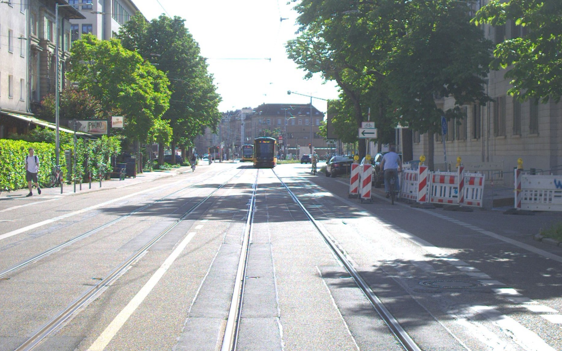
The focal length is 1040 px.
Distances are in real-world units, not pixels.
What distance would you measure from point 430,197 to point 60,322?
22003 mm

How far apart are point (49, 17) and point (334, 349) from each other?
229 ft

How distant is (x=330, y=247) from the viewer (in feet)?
56.2

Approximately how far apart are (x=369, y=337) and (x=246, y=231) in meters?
11.5

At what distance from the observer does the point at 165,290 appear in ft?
38.4

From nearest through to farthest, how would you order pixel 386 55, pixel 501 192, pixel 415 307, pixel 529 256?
pixel 415 307
pixel 529 256
pixel 501 192
pixel 386 55

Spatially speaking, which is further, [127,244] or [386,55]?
[386,55]

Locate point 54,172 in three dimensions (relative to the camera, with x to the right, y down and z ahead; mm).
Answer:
(-10133, -127, 46628)

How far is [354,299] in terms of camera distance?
1110cm

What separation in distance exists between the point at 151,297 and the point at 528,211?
1851cm

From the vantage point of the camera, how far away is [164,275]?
13128 mm

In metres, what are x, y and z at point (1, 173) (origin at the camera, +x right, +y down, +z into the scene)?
(-10.56, -0.09, 39.39)

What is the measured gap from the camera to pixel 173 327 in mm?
9150

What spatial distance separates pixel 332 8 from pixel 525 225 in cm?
1958

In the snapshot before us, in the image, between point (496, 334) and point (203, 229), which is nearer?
point (496, 334)

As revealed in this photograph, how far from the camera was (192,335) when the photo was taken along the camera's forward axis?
8942 millimetres

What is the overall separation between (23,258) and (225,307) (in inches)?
229

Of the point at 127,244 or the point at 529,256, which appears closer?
the point at 529,256

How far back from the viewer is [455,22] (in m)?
35.5

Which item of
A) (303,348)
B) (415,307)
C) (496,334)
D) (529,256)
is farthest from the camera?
(529,256)

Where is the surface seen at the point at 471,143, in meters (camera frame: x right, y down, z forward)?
(9.85, -1.66, 53.99)

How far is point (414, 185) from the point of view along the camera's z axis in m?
36.1

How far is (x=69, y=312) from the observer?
1016cm
